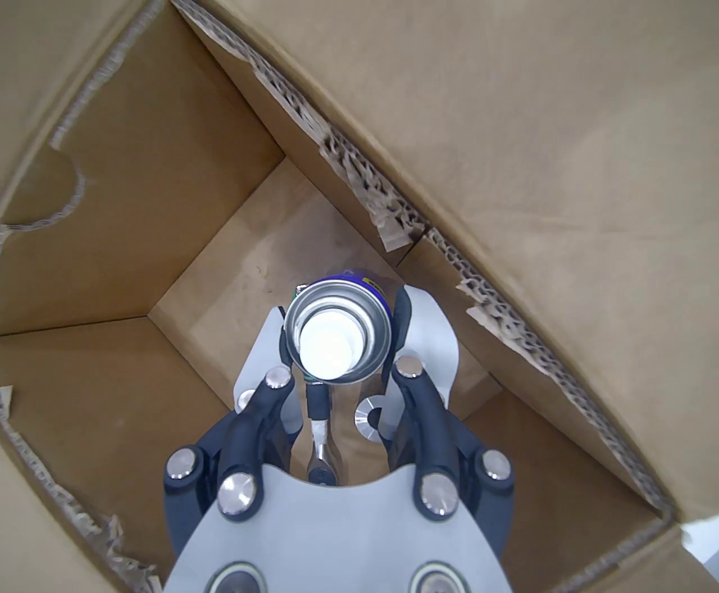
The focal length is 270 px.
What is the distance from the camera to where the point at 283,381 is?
0.289ft

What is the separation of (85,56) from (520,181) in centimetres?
17.6

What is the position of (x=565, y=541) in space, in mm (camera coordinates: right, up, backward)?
(100, -110, -116)

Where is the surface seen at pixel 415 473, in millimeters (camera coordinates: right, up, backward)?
(15, -39, -61)

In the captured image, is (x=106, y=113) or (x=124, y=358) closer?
(x=106, y=113)

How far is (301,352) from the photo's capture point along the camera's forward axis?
99 millimetres

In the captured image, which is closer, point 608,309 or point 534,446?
point 608,309

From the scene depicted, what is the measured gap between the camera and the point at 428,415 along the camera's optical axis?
0.242 ft

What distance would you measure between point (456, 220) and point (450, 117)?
3.0 cm

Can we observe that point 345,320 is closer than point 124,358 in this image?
Yes

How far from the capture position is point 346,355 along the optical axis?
0.315 feet

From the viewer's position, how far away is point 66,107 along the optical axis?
0.108 metres

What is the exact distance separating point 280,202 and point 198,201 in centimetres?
7.0

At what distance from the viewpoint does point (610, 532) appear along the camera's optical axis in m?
0.105

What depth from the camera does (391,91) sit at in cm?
7.9

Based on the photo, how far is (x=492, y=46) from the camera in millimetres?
68

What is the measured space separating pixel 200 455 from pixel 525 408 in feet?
0.718
